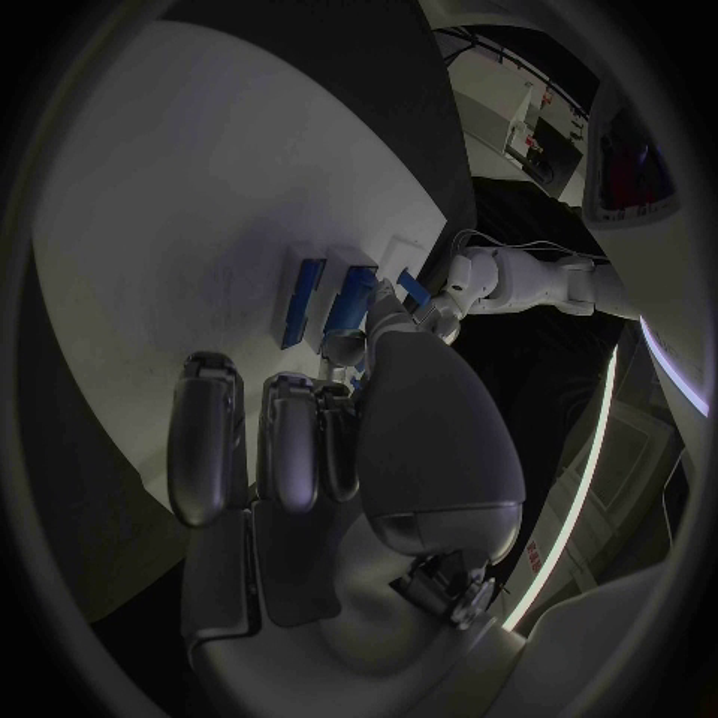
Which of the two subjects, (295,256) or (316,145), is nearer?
(316,145)

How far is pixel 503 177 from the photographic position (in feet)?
2.914

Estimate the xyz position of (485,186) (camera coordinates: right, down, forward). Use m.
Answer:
(0.824, -0.868, 0.925)

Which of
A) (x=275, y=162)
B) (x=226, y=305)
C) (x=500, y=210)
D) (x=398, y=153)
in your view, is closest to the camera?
(x=275, y=162)

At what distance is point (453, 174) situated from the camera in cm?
20.7

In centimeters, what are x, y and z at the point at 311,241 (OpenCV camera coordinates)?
(-2.6, -5.8, 11.4)

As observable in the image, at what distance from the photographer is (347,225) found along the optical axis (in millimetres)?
130

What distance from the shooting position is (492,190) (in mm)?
908

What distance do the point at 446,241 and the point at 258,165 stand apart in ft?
1.307

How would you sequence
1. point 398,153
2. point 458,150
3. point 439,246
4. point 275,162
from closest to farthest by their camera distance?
point 275,162 < point 398,153 < point 458,150 < point 439,246

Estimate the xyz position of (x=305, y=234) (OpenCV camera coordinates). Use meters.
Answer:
(-0.028, -0.058, 0.107)

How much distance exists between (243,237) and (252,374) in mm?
86

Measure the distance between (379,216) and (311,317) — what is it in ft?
0.287

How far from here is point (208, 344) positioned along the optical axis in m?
0.093

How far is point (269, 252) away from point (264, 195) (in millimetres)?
26

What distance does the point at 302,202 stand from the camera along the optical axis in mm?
93

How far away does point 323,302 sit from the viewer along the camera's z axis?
141 millimetres

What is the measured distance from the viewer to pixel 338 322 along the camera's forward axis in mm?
150

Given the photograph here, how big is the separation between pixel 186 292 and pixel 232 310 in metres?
0.029

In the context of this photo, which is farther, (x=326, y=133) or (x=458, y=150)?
(x=458, y=150)

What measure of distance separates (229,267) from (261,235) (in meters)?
0.020

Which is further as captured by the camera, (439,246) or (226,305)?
(439,246)

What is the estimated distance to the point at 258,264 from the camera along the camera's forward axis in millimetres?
94
